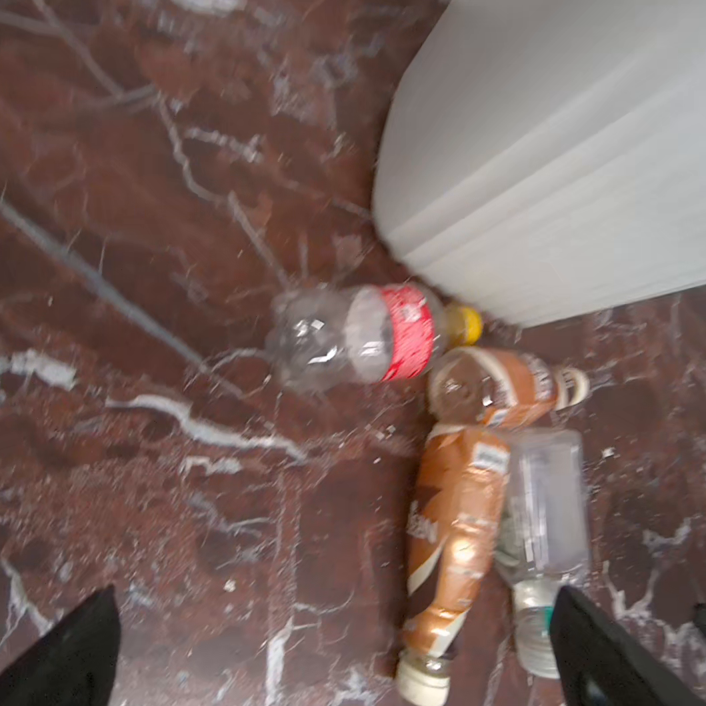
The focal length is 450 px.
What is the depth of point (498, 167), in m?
0.241
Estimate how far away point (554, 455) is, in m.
0.321
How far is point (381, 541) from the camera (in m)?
0.316
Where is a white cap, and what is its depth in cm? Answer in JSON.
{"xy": [423, 689], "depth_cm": 27.7}
